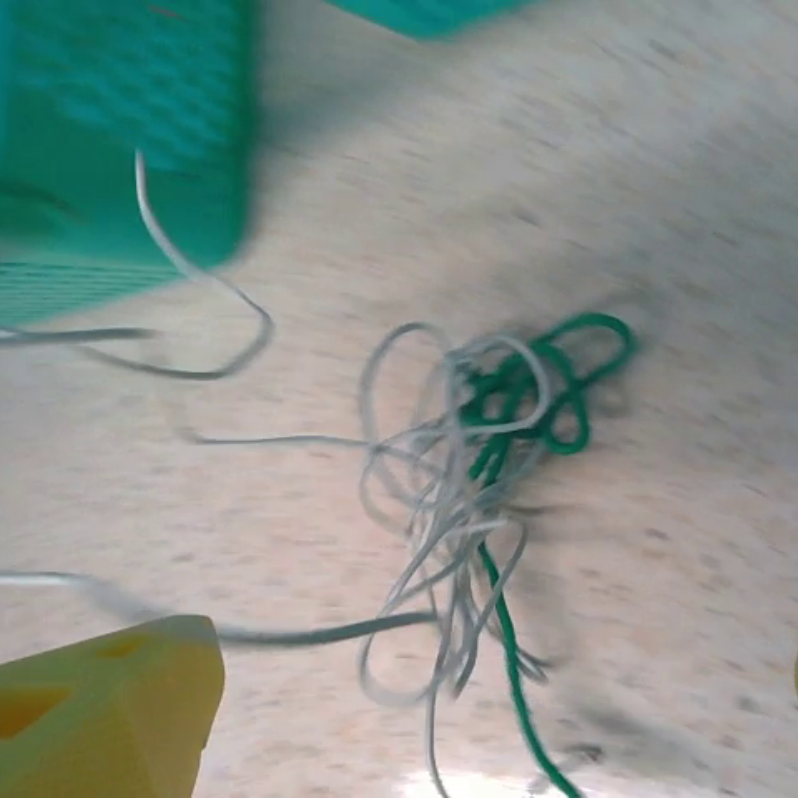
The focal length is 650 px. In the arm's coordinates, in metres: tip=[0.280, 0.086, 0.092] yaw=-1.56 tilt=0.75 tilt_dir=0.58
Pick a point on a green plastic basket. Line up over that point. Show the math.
Green plastic basket: at (90, 82)
Spot straight below the gripper: (653, 582)
Offset right in the image ≈ -0.130 m
Offset up in the image ≈ 0.136 m
Image right, in the arm's axes = (cos(yaw), sin(yaw)) = (cos(-1.56), sin(-1.56)) = (0.011, -1.000)
Image up, in the arm's axes = (-sin(yaw), cos(yaw)) = (1.000, 0.011)
Move = offset right × image right + offset up × image up = -0.130 × (0.011, -1.000) + 0.136 × (1.000, 0.011) = (0.135, 0.131) m
Target = tip + move = (0.280, 0.086) + (0.135, 0.131) = (0.415, 0.217) m
Distance to move = √(0.135² + 0.131²) = 0.188 m
Lined up to begin with (within 0.02 m)? 0.188 ≥ 0.02, so no
